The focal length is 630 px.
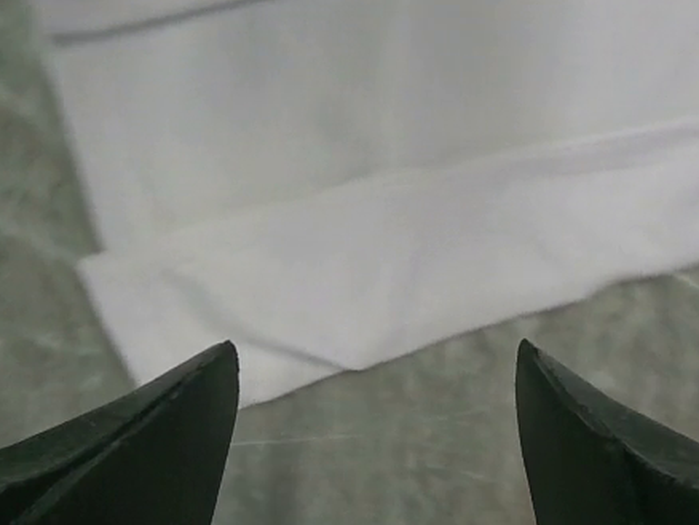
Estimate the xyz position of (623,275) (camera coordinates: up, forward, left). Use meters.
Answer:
(-0.006, 0.312, -0.140)

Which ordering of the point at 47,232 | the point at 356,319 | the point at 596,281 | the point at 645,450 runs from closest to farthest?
the point at 645,450 < the point at 47,232 < the point at 356,319 < the point at 596,281

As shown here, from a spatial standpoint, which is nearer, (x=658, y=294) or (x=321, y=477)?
(x=321, y=477)

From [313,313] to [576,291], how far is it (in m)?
0.132

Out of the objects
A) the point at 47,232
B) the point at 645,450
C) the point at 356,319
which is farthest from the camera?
the point at 356,319

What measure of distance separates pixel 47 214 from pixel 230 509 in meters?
0.150

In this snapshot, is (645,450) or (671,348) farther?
(671,348)

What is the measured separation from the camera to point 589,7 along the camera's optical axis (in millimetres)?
296

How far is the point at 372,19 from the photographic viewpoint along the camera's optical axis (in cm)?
27.9

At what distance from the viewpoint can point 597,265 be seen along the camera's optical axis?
30.9 cm

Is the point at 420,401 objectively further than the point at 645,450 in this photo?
Yes

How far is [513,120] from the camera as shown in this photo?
0.968 feet

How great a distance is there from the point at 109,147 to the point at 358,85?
4.24 inches

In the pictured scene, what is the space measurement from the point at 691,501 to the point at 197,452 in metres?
0.088

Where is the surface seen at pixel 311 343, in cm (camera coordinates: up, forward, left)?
(-3.7, 28.6, 1.7)

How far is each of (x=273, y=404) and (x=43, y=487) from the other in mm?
217

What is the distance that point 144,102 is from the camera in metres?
0.266

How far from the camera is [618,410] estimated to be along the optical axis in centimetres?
9.7

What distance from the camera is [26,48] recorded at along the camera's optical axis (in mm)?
256

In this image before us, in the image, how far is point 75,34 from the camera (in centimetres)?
25.9

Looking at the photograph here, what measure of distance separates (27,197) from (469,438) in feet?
0.733

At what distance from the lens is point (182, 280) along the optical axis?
274 mm

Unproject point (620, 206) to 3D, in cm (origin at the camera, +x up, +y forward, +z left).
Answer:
(2.8, 30.7, -13.6)
